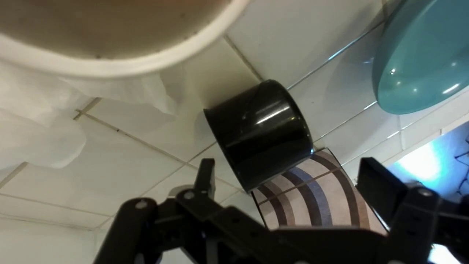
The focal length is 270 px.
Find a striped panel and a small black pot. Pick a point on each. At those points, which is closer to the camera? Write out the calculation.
Striped panel: pixel (318, 200), depth ≈ 31.2 cm
Small black pot: pixel (260, 135), depth ≈ 18.1 cm
Compare the depths: 18.1 < 31.2
Closer to the camera: small black pot
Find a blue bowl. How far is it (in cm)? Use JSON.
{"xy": [421, 66], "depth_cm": 24.9}
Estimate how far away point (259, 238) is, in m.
0.08
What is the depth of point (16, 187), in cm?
22.9
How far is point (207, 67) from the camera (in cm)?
19.8
